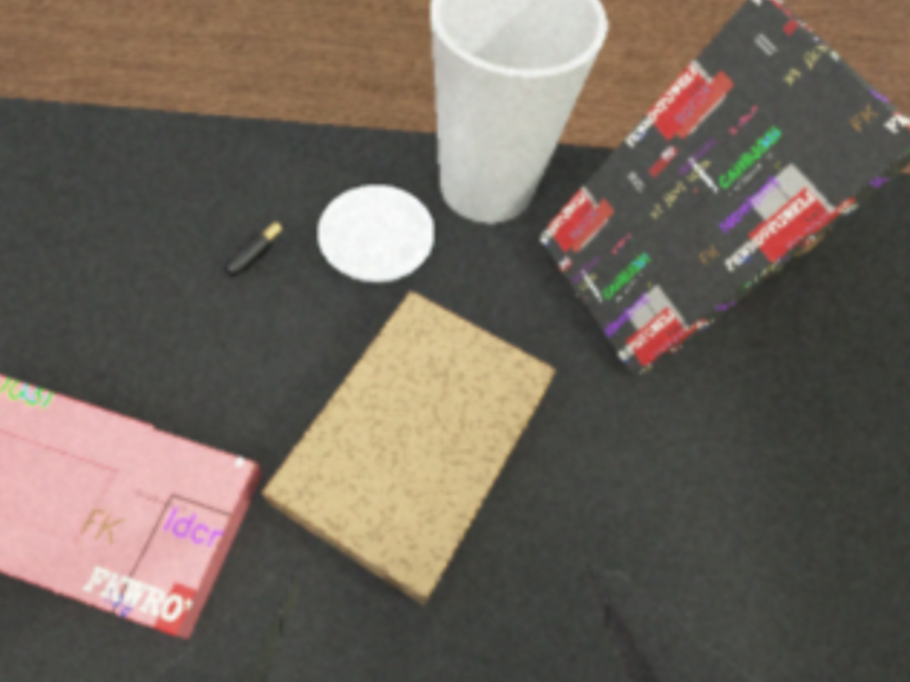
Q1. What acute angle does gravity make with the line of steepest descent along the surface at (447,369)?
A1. About 90 degrees.

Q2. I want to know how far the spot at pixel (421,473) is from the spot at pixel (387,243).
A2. About 13.4cm.

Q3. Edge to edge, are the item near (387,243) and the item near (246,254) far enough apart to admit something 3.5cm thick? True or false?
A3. False.

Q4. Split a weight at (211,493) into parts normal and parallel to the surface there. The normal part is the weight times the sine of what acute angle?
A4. About 90 degrees.

